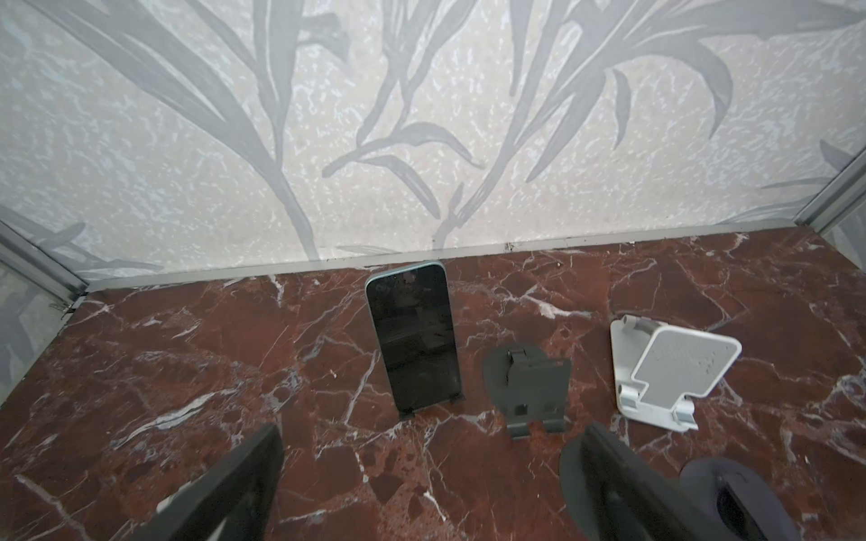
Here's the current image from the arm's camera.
To grasp the black-screened phone, the jaws have to slide left.
In the pointing direction, the distance still to close between the jaws and the black-screened phone is 16.2 cm.
The black phone stand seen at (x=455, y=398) sits 23.6 cm from the gripper's fingertips.
